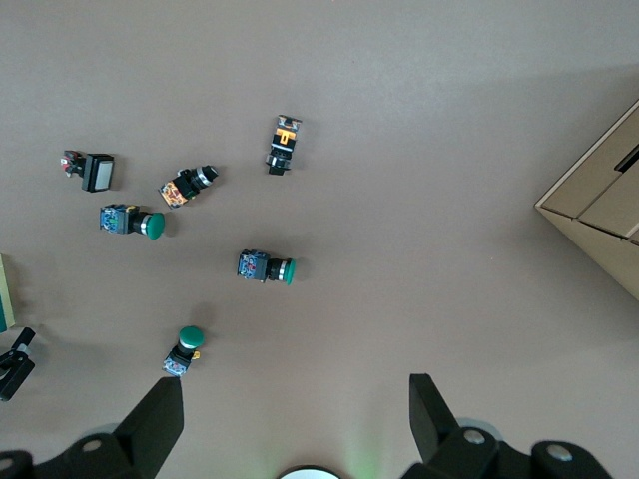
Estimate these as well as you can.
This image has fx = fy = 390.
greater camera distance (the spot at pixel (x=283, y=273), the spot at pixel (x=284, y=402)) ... the spot at pixel (x=284, y=402)
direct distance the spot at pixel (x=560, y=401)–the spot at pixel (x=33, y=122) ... 905 millimetres
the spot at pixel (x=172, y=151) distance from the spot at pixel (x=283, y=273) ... 228 millimetres
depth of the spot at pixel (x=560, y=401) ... 636 millimetres
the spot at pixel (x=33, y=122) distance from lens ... 519 millimetres
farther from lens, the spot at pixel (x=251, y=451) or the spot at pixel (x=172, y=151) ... the spot at pixel (x=251, y=451)
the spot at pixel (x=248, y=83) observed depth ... 500 millimetres
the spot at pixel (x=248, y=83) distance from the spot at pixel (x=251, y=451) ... 605 millimetres
